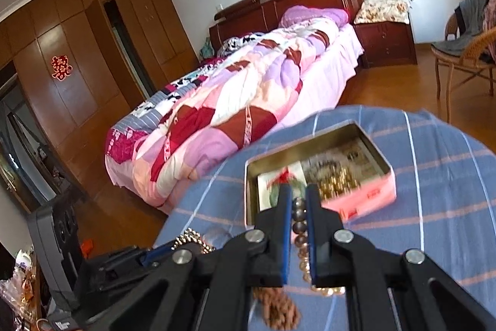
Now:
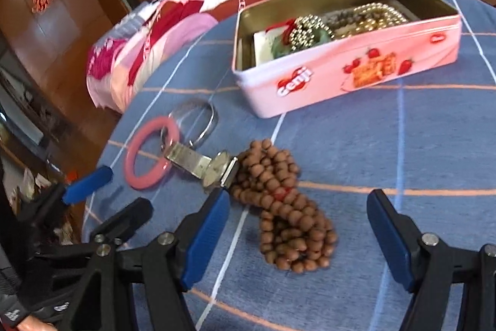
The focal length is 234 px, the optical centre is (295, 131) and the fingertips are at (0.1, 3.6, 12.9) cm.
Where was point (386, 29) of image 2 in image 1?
[338, 194]
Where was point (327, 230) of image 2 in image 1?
[295, 311]
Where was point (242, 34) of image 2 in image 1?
[249, 178]
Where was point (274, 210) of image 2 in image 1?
[269, 302]
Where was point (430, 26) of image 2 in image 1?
[367, 189]
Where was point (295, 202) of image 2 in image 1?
[280, 299]
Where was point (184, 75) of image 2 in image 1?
[209, 204]
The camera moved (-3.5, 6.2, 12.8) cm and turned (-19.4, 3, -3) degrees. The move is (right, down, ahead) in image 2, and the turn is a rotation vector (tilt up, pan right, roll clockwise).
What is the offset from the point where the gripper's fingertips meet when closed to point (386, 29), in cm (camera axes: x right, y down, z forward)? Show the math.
Same point in image 1: (338, 194)
Lens distortion: too large to triangulate
Depth ≈ 14.4 cm
Right of the camera ≈ 6.4 cm
Down from the camera ≈ -7.2 cm
Offset = (right, down, depth) − fingertips = (6.4, -7.2, 14.4) − (0.1, 3.6, 12.9) = (6.3, -10.8, 1.5) cm
Between the fingers? no
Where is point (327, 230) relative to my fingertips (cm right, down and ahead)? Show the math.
Same point in image 1: (295, 311)
Lens distortion: too large to triangulate
Depth ≈ 11.4 cm
Right of the camera ≈ 1.7 cm
Down from the camera ≈ 5.2 cm
Offset = (right, down, depth) − fingertips = (1.7, 5.2, 11.4) − (0.1, 3.6, 12.9) = (1.6, 1.6, -1.5) cm
Between the fingers? maybe
